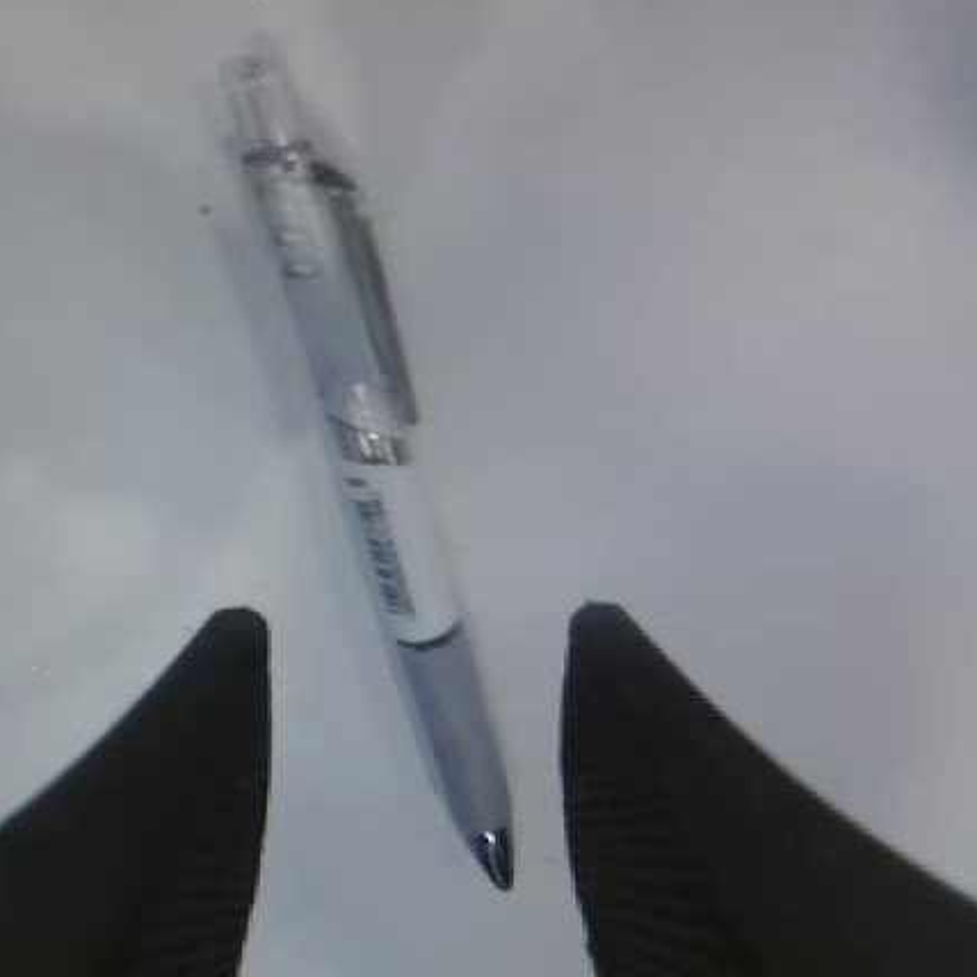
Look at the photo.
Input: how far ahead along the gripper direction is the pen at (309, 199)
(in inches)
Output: 2.4
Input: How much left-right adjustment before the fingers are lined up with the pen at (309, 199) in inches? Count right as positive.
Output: -0.6
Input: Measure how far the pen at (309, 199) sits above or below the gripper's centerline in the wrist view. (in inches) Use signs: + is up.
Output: 1.6
